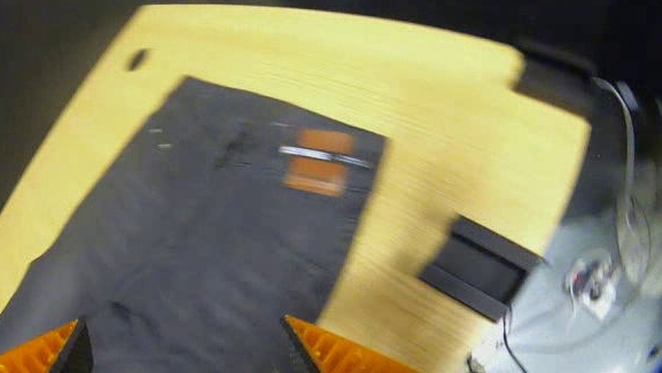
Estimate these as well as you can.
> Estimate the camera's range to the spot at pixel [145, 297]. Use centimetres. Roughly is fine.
about 32 centimetres
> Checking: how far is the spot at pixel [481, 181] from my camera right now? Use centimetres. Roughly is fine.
about 28 centimetres
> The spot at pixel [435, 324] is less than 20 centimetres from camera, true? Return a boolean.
false
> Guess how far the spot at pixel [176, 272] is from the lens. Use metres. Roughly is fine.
about 0.32 metres
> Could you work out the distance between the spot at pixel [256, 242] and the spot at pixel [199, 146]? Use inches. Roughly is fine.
about 6 inches
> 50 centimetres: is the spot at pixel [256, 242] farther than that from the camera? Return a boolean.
false
